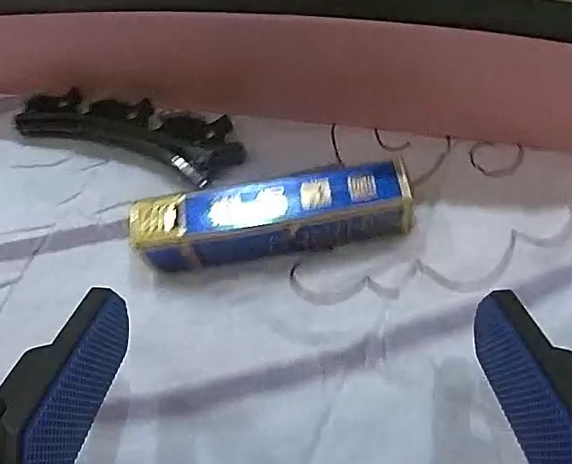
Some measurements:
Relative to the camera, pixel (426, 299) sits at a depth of 0.142 m.
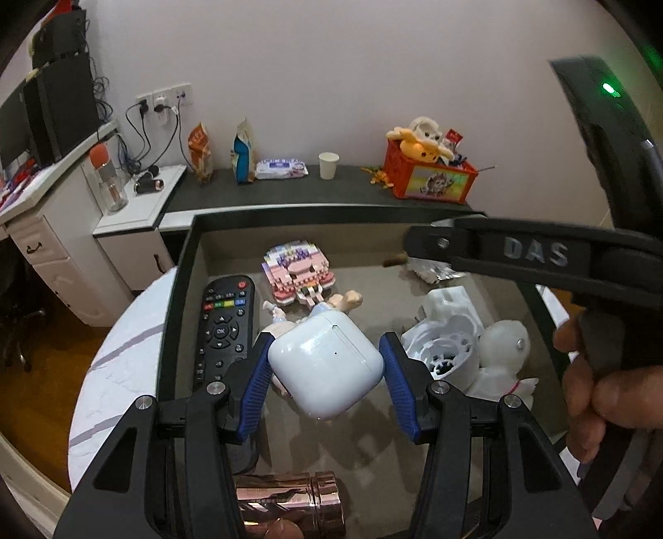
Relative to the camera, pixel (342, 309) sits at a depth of 0.165 m.
